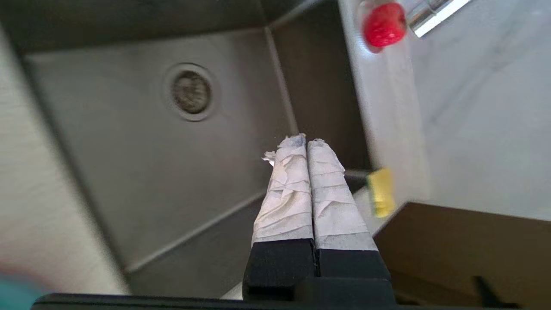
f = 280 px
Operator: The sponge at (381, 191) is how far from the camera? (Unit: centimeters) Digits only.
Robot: 57.9
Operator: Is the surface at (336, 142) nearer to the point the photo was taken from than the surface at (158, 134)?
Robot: no
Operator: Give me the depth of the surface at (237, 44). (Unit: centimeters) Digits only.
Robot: 59.3
